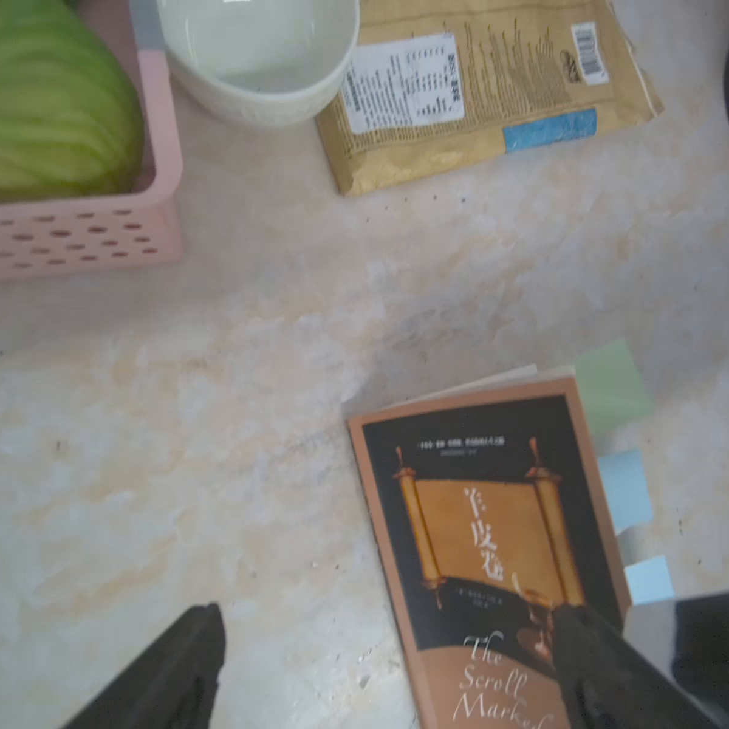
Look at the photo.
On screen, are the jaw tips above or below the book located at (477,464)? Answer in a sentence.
In the image, the jaw tips are below the book located at (477,464).
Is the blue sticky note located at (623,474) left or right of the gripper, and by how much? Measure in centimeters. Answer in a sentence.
The lateral move that lines the hand up with the blue sticky note located at (623,474) is 19.7 centimeters right.
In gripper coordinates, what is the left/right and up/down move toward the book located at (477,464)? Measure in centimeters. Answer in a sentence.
To line the gripper up with the book located at (477,464) in its own frame, it should move 5.5 centimeters right and 4.1 centimeters down.
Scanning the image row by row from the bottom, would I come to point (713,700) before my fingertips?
Yes.
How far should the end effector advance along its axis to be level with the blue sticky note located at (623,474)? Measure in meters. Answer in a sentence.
The axial distance from the jaws to the blue sticky note located at (623,474) is 0.182 meters.
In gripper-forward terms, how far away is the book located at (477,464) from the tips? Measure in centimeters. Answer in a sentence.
Counting only the direction the gripper points, the book located at (477,464) is ahead of the jaw tips by 9.7 centimeters.
